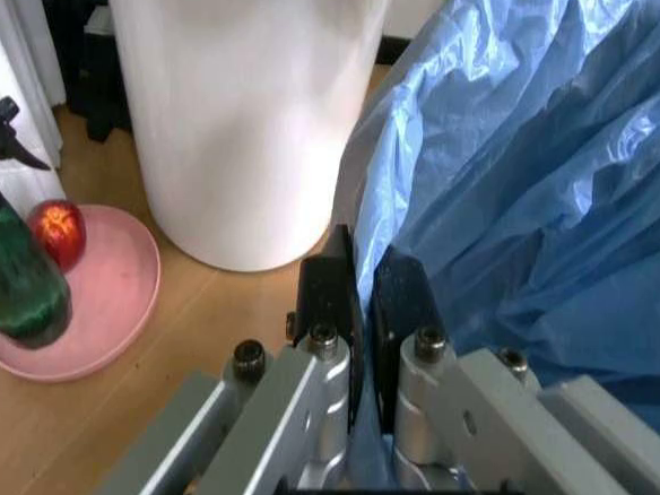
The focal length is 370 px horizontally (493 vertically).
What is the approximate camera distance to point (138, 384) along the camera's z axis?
0.456m

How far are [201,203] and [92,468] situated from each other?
0.866ft

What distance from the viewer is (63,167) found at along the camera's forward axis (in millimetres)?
588

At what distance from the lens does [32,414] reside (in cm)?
41.2

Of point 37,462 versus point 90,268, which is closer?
point 37,462

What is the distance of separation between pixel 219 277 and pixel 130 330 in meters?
0.134

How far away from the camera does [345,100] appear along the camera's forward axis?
45.1 cm

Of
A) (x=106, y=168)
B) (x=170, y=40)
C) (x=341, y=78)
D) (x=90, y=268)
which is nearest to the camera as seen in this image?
(x=170, y=40)

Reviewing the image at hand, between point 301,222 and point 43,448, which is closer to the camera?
point 43,448

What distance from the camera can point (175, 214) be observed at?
523 mm

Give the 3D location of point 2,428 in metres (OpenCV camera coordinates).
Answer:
(-0.365, 0.152, 0.399)

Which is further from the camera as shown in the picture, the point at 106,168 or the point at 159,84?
the point at 106,168

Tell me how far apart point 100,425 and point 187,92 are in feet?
1.012

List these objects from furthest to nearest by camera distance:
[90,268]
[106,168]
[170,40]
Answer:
1. [106,168]
2. [90,268]
3. [170,40]

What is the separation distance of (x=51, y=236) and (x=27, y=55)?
193mm

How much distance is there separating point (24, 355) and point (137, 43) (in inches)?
12.12

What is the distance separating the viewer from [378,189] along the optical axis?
0.393 feet

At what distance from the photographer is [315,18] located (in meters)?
0.355

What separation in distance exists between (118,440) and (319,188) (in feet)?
1.138

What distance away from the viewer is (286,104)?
0.407 m

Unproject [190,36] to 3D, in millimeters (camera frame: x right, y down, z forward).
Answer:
(-139, -158, 360)

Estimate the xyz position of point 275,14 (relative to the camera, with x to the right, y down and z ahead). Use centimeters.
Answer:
(-5.2, -16.5, 34.2)

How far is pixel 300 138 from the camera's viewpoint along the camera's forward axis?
44.4cm
